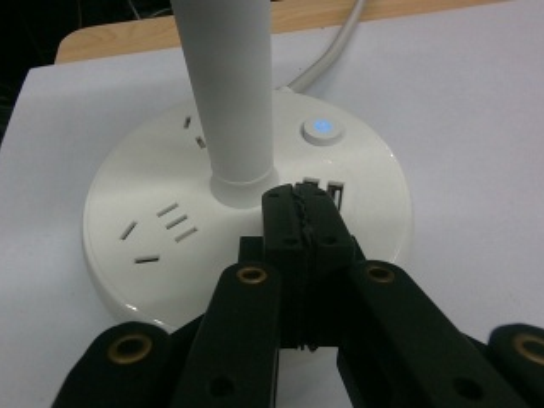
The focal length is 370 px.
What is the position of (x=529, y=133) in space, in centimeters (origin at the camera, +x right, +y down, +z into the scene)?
(13.0, -3.6, 19.0)

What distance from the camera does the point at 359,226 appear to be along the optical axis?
0.398ft

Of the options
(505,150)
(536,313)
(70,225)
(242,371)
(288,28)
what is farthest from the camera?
(288,28)

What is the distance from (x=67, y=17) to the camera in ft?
3.83

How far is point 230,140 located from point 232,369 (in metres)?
0.07

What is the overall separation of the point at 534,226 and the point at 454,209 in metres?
0.03

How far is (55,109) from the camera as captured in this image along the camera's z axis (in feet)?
0.70

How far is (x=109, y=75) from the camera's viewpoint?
0.23 metres

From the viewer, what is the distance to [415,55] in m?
0.24

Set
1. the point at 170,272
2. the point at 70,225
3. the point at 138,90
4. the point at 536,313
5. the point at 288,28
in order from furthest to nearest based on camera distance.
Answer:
the point at 288,28 → the point at 138,90 → the point at 70,225 → the point at 536,313 → the point at 170,272

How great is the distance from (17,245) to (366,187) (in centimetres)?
14.8

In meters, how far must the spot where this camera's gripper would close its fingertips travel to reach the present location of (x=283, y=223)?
0.03

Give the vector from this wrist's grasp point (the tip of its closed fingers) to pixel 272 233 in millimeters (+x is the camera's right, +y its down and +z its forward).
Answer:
(-5, -1, -31)

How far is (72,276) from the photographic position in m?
0.15

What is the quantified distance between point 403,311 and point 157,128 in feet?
0.42

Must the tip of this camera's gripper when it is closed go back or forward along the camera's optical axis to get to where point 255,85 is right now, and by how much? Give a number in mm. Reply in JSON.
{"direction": "back", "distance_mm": 20}

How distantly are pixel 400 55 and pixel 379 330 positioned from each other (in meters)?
0.22

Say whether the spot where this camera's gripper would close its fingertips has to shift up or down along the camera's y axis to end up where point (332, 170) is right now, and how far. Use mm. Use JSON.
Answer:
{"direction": "up", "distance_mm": 20}

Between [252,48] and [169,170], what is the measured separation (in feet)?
0.22

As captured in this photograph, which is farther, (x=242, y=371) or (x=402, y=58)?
(x=402, y=58)

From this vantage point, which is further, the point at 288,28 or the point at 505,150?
the point at 288,28

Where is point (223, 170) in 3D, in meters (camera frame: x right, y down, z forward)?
(-0.016, -0.011, 0.118)

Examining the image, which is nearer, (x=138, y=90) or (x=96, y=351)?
(x=96, y=351)

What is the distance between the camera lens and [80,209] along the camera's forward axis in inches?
6.56

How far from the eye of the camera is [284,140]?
0.480 ft

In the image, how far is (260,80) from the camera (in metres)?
0.09

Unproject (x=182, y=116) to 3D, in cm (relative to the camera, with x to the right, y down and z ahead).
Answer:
(-3.9, -3.8, 16.0)
